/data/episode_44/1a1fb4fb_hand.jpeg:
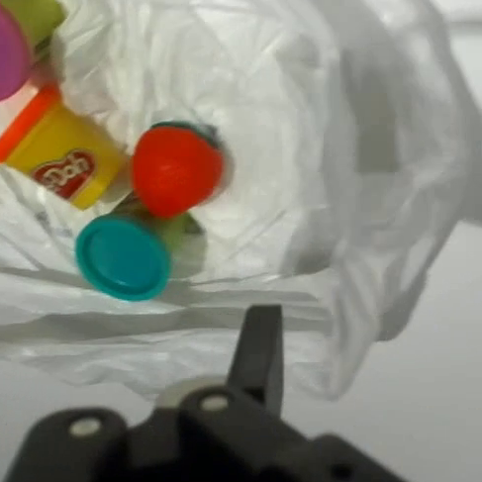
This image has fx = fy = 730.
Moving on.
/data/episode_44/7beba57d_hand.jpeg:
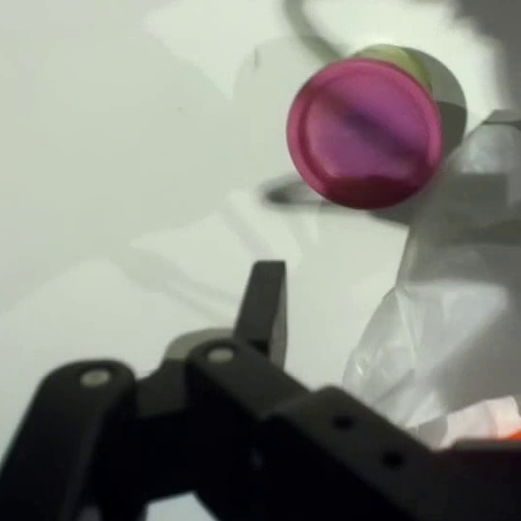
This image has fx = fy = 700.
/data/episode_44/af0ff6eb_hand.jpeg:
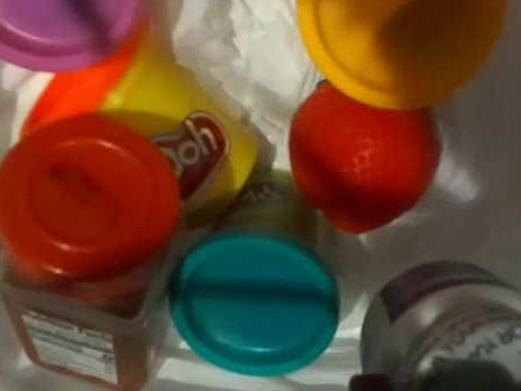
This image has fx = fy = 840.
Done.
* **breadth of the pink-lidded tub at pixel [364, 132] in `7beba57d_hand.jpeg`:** 0.05 m
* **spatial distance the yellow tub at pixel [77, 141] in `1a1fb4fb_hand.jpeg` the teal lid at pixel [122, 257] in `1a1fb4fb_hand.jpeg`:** 0.06 m
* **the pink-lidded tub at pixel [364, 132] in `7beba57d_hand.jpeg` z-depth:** 0.23 m
